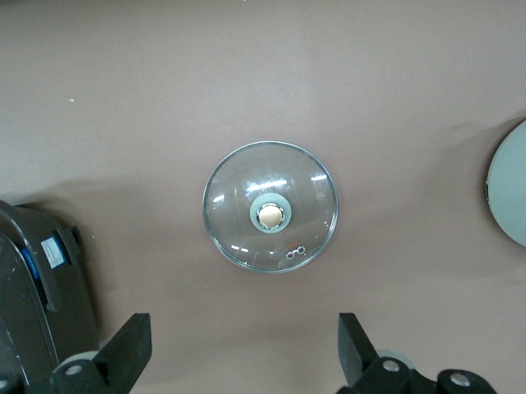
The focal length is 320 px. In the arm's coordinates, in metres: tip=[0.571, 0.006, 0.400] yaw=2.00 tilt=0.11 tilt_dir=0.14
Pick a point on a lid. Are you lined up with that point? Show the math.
Lid: pixel (271, 201)
Spot straight below the gripper: (266, 194)
Gap right in the image ≈ 0.009 m
Gap up in the image ≈ -0.009 m
Image right, in the arm's axes = (cos(yaw), sin(yaw)) = (cos(2.00), sin(2.00)) = (-0.416, 0.909)
Image up, in the arm's axes = (-sin(yaw), cos(yaw)) = (-0.909, -0.416)
Move = gap right × image right + gap up × image up = 0.009 × (-0.416, 0.909) + (-0.009) × (-0.909, -0.416) = (0.004, 0.012) m
Goal = tip + move = (0.571, 0.006) + (0.004, 0.012) = (0.575, 0.018) m
Length of the move = √(0.004² + 0.012²) = 0.013 m
Lined up (within 0.02 m)? 0.013 < 0.02, so yes
